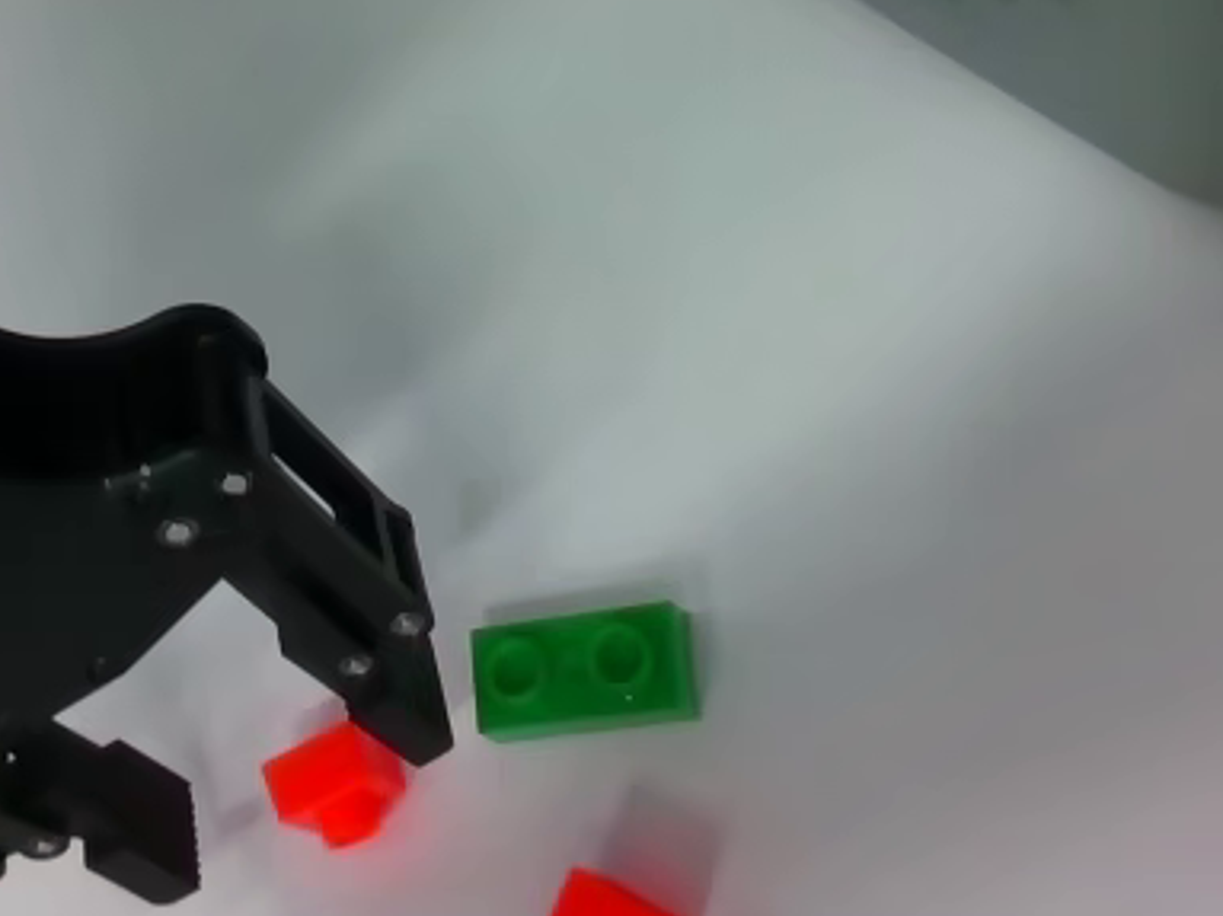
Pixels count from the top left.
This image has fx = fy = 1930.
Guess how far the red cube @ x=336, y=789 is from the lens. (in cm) It's about 28cm away.
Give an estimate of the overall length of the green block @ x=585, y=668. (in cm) I'd guess 3cm.
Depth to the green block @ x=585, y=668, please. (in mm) Roughly 280mm from the viewpoint.
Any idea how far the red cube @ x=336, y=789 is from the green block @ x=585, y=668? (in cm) Best guess: 4cm.
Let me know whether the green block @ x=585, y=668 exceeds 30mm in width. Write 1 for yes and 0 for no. 0
